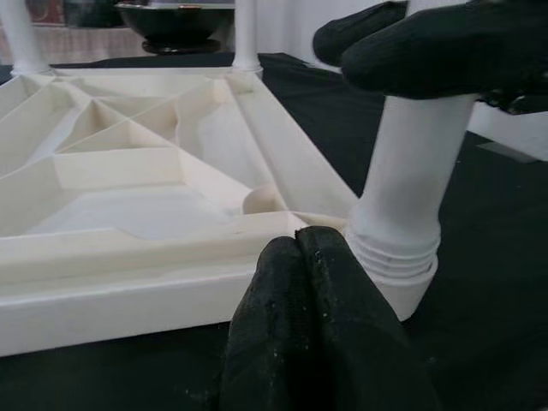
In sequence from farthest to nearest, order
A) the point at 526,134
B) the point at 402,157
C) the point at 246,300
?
the point at 526,134, the point at 402,157, the point at 246,300

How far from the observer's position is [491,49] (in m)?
0.096

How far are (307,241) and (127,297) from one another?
0.107 m

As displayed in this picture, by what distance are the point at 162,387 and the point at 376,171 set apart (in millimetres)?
132

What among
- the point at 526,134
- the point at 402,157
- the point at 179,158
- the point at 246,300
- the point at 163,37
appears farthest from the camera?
the point at 163,37

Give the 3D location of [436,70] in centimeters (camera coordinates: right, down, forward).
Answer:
(4.6, -4.3, 10.1)

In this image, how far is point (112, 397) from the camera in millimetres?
147

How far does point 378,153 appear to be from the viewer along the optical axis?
153 mm

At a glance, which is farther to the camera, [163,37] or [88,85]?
[163,37]

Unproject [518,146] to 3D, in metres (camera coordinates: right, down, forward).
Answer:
(0.282, -0.085, 0.409)

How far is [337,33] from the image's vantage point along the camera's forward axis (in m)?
0.145

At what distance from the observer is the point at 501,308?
0.203m

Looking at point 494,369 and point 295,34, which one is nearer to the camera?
point 494,369

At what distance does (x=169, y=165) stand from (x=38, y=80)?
28.4 centimetres

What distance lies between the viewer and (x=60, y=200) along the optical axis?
9.39 inches

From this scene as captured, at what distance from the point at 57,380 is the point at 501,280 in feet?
0.813

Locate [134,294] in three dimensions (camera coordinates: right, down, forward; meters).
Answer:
(-0.063, 0.033, 0.154)

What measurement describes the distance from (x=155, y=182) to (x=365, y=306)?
224 mm

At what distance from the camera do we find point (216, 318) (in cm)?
17.1

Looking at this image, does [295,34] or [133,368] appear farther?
[295,34]

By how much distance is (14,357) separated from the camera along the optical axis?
0.157 m

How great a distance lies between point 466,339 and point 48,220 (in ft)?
0.831

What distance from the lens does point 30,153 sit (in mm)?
287
